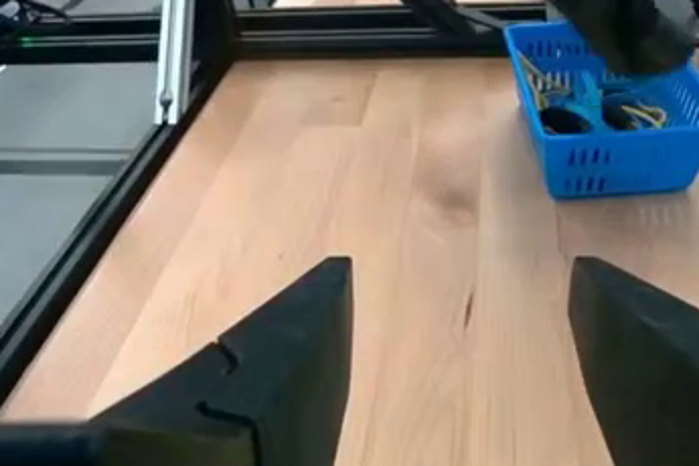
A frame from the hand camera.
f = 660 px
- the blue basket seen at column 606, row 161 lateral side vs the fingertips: Right.
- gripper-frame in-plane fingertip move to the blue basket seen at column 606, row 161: Right: 0.107 m / down: 0.075 m.
